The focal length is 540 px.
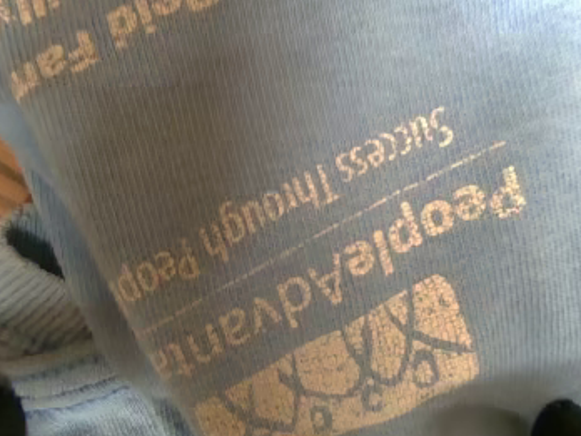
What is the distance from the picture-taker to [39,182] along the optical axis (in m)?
0.084

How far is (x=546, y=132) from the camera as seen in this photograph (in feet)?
0.265

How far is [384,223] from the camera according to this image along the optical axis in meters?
0.083

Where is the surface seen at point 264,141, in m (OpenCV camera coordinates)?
(-0.004, -0.011, 0.079)

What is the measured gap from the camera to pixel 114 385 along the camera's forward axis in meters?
0.089

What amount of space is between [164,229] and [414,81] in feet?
0.140

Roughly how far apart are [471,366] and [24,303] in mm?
73

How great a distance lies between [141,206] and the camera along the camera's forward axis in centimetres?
8.1

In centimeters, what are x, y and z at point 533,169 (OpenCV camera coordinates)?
(3.6, -0.7, 8.2)

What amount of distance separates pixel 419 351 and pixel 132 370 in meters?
0.047

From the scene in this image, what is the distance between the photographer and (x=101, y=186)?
0.264 feet

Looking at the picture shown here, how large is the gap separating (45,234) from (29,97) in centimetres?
2.2

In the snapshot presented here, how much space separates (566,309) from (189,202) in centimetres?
6.1

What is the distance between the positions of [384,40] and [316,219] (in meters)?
0.027

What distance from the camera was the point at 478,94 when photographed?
7.9cm

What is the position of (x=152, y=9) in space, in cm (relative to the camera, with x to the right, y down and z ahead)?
(-2.0, -3.0, 7.7)

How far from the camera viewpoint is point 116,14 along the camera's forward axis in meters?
0.077

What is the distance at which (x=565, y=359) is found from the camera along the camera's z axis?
0.289 feet
